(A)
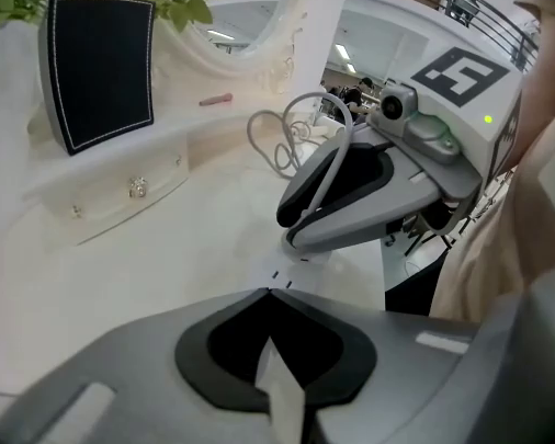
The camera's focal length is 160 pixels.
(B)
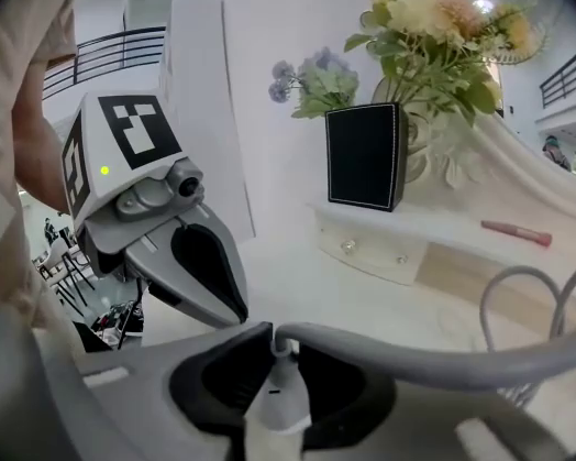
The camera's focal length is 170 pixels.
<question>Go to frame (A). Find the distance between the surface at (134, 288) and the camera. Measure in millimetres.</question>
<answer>~116 millimeters</answer>
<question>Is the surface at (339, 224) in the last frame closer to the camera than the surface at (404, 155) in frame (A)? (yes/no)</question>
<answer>no</answer>
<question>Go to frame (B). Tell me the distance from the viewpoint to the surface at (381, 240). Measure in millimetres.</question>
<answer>~190 millimeters</answer>
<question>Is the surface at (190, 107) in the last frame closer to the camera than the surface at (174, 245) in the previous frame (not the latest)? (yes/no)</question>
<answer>no</answer>
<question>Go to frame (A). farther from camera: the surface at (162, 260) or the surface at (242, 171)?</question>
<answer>the surface at (242, 171)</answer>
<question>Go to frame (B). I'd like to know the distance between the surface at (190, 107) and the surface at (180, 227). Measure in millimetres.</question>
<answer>~775 millimeters</answer>
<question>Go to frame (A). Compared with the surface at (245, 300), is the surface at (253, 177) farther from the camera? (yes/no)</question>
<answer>yes</answer>
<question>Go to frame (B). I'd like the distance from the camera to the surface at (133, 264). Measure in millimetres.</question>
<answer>~82 millimeters</answer>
